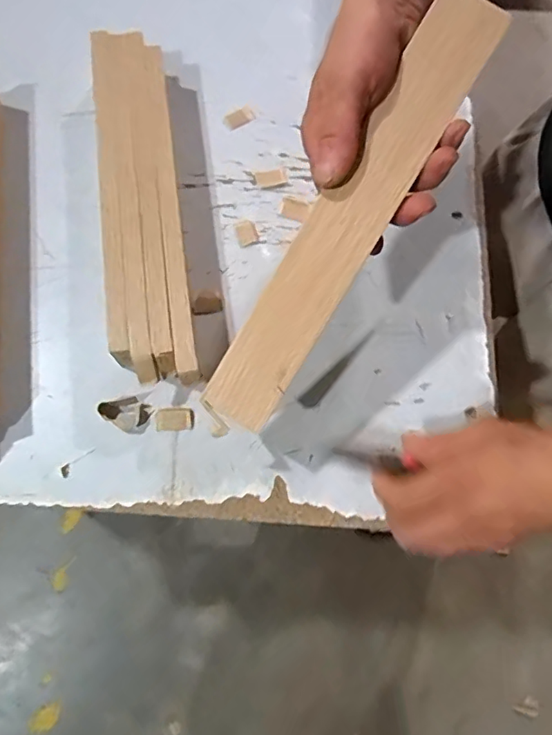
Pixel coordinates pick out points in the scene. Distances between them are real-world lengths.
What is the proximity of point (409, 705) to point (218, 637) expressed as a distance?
1.364ft

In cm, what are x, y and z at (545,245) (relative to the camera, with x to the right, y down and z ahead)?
(27.1, -12.4, 54.4)

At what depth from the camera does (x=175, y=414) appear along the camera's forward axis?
427 millimetres

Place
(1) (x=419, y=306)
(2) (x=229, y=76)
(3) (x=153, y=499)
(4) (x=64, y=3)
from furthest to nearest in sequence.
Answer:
(2) (x=229, y=76) → (4) (x=64, y=3) → (1) (x=419, y=306) → (3) (x=153, y=499)

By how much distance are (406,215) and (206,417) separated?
0.21 meters

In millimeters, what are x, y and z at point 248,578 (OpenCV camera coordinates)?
(-62, 460, 1194)

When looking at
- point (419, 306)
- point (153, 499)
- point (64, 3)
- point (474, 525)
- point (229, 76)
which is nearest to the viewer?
point (474, 525)

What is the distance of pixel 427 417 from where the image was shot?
0.45 metres

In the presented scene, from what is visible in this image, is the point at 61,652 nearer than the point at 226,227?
No

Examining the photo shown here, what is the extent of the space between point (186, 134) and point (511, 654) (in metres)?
1.25

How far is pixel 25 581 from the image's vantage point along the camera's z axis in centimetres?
114.8

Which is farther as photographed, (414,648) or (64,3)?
(414,648)

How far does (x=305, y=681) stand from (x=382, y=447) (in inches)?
36.85

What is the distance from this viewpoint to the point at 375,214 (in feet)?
1.09

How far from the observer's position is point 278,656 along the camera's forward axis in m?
1.16

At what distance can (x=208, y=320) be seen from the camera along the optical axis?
0.45 meters

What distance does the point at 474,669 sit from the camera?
3.900 ft

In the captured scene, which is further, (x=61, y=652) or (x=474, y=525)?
(x=61, y=652)

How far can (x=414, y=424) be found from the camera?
443 mm

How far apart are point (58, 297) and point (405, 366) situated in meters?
0.30

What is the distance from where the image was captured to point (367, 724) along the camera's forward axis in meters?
1.13

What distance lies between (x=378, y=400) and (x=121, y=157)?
289mm

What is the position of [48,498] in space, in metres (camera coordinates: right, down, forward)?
(-0.174, 0.099, 0.408)
